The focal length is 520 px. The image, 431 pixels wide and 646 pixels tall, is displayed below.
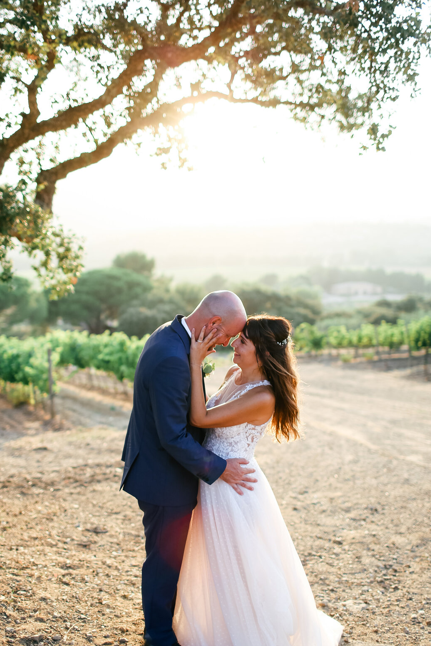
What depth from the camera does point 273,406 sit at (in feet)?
9.16

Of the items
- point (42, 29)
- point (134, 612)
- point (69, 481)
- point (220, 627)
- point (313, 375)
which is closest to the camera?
point (220, 627)

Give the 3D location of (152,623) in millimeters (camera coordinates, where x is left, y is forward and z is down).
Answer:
(335, 2741, 1606)

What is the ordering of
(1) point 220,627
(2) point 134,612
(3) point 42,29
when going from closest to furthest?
(1) point 220,627 → (2) point 134,612 → (3) point 42,29

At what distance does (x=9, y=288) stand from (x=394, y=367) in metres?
17.8

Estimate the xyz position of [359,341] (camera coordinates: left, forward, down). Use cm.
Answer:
(-660, 2408, 85)

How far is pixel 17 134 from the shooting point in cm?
488

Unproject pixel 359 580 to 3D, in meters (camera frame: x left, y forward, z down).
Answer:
(-1.12, 4.04, 2.01)

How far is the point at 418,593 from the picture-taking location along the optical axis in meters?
3.80

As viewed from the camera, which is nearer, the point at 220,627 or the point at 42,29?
the point at 220,627

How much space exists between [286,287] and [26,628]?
62614mm

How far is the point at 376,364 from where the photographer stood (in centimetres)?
2178

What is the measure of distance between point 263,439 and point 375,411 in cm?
390

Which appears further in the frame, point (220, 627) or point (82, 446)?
point (82, 446)

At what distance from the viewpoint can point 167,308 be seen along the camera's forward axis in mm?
43031

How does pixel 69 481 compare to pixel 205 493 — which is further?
pixel 69 481

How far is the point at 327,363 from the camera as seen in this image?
23.7m

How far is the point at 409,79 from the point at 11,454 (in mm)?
7187

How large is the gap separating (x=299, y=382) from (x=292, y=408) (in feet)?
0.57

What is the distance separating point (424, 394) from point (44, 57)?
1303cm

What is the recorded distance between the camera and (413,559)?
4.39 metres

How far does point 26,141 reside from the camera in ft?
16.4

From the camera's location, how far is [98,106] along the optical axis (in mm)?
5127
